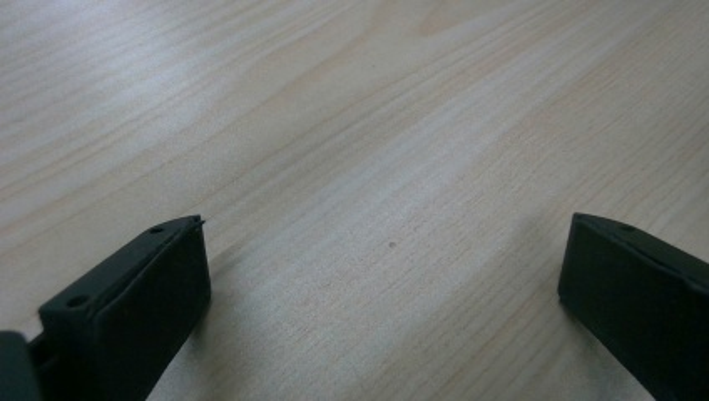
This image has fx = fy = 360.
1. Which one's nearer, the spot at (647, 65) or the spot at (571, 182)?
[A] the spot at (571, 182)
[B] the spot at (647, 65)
A
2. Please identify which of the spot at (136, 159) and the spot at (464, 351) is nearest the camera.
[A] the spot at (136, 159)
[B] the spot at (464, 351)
B
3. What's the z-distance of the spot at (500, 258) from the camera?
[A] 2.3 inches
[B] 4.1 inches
B
